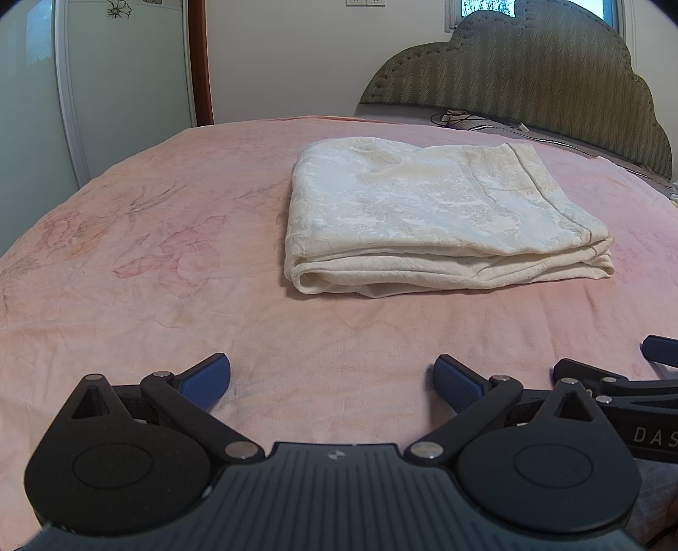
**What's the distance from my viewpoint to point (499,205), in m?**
0.243

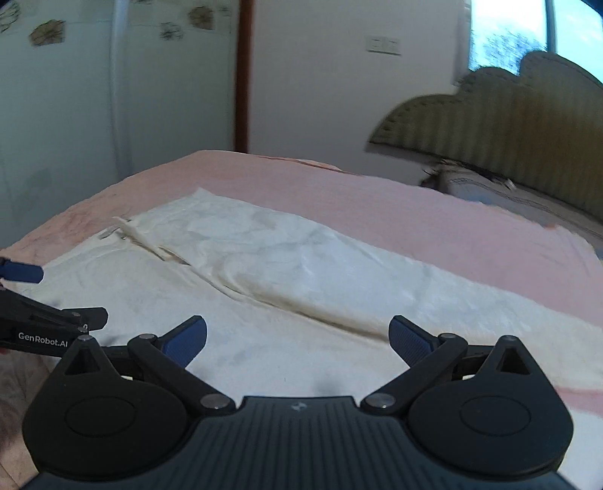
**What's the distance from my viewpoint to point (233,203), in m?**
0.363

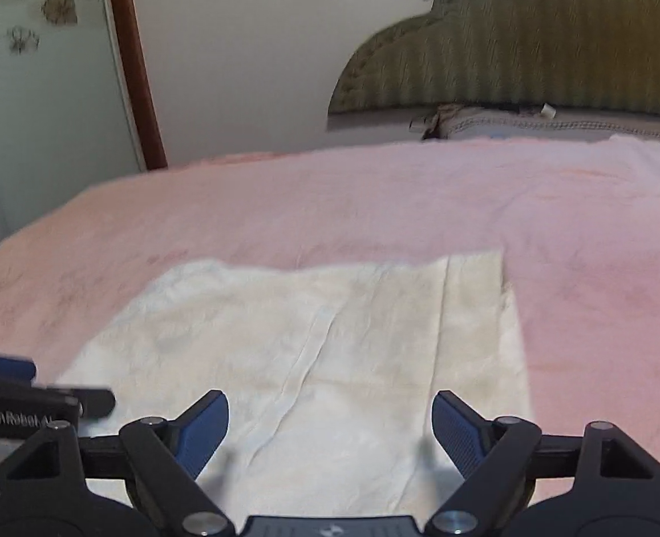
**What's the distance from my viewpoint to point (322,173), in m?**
0.655

